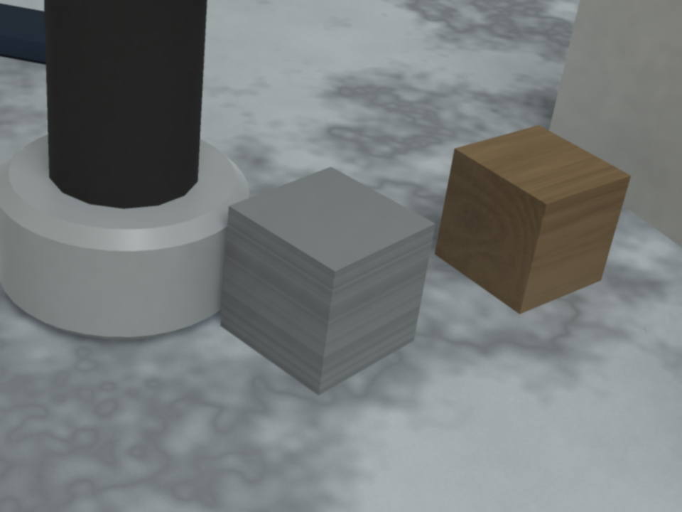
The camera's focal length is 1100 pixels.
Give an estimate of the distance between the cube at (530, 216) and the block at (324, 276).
0.077 m

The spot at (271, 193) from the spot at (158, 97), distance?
0.041 m

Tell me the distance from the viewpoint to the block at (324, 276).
0.271 m

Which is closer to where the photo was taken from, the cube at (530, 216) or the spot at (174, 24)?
The spot at (174, 24)

